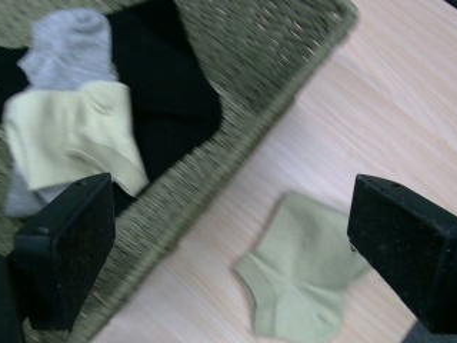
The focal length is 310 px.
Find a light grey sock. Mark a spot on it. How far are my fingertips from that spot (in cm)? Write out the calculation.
Where the fingertips would meet: at (228, 189), depth ≈ 11.2 cm
Light grey sock: at (66, 60), depth ≈ 27.2 cm
Ahead = object depth - fingertip depth = 27.2 - 11.2 = 16.0 cm
Right of the fingertips ≈ -13.0 cm
Down from the fingertips ≈ -10.4 cm
Straight-line distance = √(ahead² + right² + down²) = √(16.0² + (-13.0)² + (-10.4)²) = 23.1 cm
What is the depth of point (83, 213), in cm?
7.6
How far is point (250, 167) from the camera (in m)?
0.28
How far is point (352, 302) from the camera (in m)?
0.27
